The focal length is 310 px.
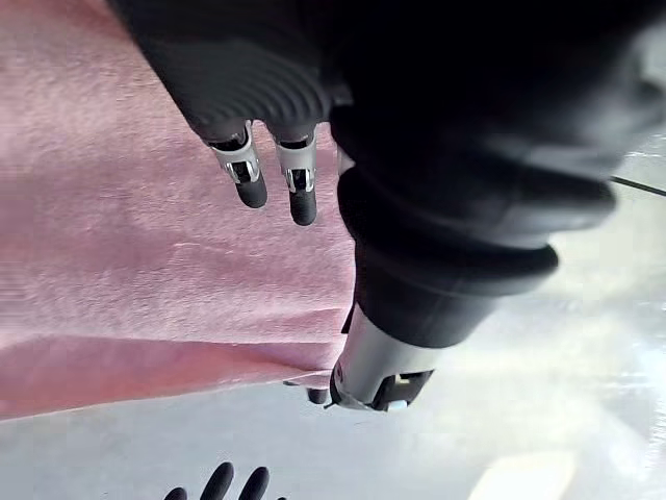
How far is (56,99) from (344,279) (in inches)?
8.39

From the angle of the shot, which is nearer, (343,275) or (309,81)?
(309,81)

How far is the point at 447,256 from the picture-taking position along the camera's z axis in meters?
0.060

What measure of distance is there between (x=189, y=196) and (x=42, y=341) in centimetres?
15.8

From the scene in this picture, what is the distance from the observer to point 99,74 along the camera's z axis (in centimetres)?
17.9

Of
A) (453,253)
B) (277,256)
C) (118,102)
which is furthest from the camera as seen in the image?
(277,256)

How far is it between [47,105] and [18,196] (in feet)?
0.196

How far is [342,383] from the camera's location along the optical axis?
14.6cm

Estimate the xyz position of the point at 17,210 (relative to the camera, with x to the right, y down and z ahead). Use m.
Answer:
(-0.201, -0.032, 0.196)

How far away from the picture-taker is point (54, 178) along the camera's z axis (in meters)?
0.198

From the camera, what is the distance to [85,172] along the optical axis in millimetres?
201

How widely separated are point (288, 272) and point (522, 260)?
0.658 ft

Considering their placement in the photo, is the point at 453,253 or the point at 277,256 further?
the point at 277,256

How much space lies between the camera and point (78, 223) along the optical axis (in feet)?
0.684

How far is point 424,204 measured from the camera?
0.056 m

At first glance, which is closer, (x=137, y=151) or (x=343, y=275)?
(x=137, y=151)

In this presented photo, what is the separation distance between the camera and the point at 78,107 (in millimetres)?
184

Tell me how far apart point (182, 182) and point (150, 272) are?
0.215 feet

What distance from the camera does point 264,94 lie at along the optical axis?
0.071m

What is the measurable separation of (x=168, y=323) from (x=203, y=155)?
122 millimetres

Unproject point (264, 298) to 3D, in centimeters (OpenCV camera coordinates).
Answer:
(-5.9, 2.9, 24.5)

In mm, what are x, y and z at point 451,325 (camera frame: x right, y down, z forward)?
(27, 16, 78)

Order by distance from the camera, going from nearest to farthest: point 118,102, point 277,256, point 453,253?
point 453,253 < point 118,102 < point 277,256
